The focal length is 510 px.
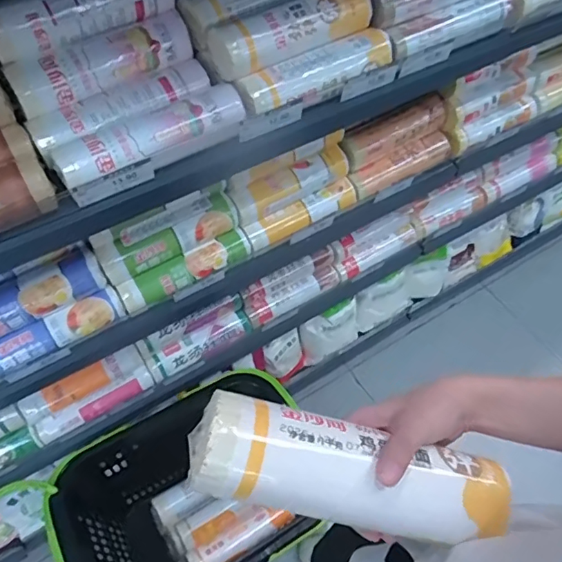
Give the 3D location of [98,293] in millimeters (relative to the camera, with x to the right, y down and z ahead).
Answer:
(-295, 20, 822)

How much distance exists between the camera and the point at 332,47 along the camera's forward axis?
27.74 inches

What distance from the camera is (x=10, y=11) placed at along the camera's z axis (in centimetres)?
58.2

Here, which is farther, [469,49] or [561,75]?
[561,75]

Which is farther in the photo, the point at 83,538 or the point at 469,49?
the point at 83,538

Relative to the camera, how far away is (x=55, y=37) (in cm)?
61.7

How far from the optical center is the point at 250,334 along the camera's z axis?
3.891 feet

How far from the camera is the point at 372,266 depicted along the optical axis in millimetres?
1303

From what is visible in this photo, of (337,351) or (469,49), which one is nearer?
(469,49)

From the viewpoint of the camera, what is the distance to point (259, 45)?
2.185ft

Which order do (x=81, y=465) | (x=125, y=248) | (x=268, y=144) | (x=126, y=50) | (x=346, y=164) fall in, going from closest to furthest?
(x=126, y=50)
(x=268, y=144)
(x=125, y=248)
(x=346, y=164)
(x=81, y=465)

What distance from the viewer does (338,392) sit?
164.8 cm

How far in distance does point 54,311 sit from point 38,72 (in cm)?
35.9

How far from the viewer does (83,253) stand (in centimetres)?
80.5

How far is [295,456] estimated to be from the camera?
34.9 centimetres

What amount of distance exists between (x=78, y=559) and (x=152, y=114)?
0.815m

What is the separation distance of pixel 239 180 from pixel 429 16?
382 mm

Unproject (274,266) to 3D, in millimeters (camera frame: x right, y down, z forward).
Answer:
(-15, -34, 1159)

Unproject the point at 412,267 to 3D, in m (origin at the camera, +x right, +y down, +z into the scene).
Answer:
(0.390, -0.040, 1.508)

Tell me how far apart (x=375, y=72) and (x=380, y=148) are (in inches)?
10.50

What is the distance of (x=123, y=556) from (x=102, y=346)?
23.63 inches

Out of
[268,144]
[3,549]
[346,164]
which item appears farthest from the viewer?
[3,549]

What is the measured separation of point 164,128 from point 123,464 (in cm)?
83.1
